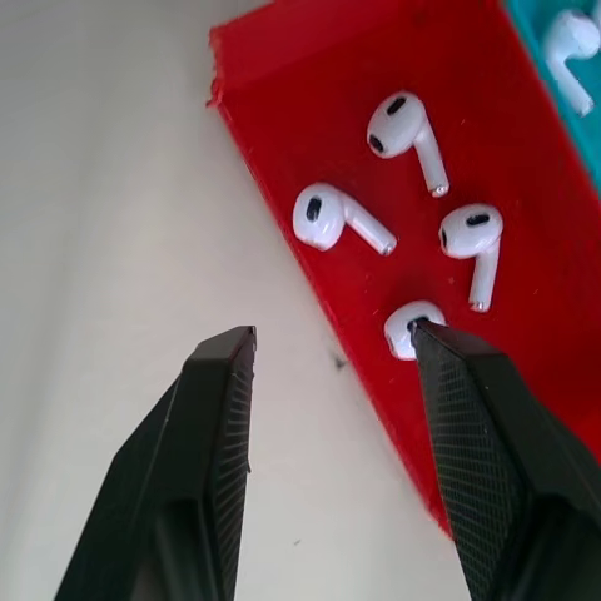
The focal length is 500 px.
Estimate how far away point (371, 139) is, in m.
0.16
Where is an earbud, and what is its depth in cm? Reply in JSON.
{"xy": [400, 125], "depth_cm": 15.5}
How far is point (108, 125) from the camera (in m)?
0.16
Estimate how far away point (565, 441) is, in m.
0.06
